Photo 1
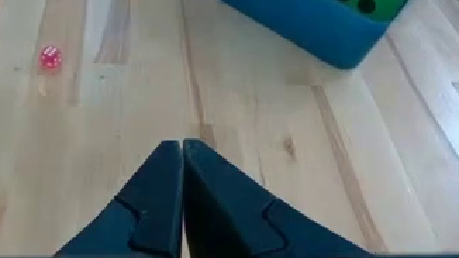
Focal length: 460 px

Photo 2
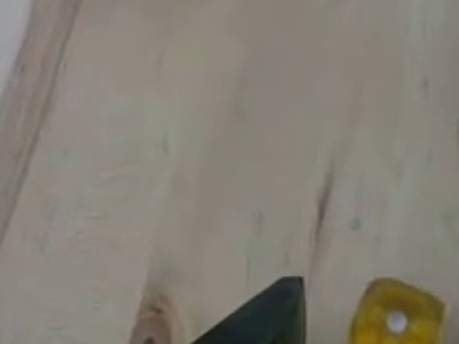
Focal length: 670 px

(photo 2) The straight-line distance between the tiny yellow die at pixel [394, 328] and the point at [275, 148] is 5 cm.
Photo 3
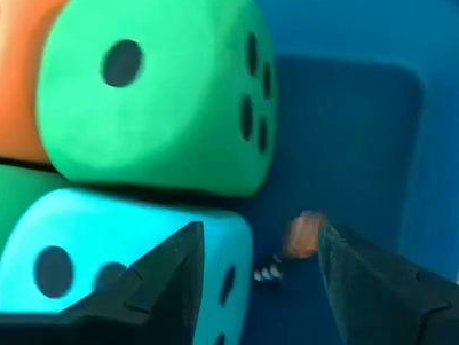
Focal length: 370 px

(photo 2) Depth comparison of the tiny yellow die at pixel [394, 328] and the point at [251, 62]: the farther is the point at [251, 62].
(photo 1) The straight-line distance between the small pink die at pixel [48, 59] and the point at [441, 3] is 45 cm.
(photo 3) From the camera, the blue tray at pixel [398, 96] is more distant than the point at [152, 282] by 11 cm.
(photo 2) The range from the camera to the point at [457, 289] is 12 cm.
